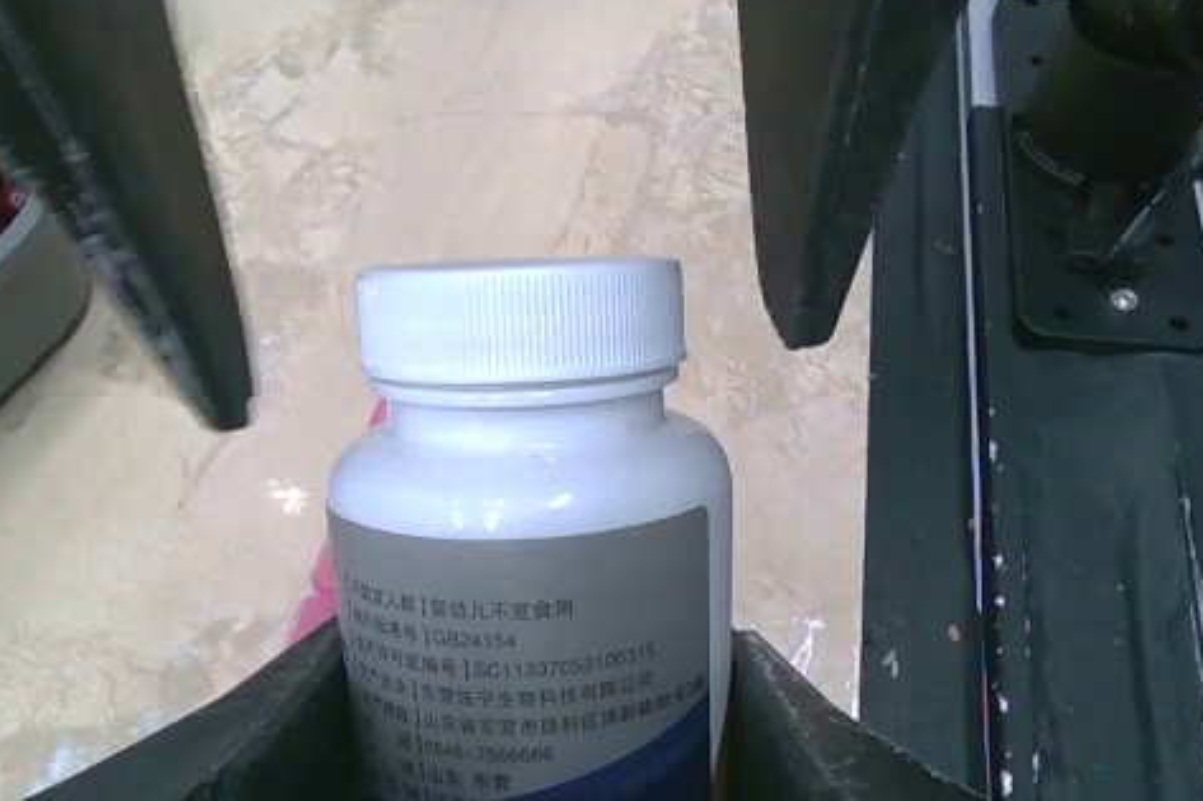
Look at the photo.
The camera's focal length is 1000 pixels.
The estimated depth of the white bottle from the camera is 10.2 cm.
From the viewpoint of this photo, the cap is 10.3 cm away.
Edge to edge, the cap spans 1.3 cm.
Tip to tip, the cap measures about 3.6 cm.
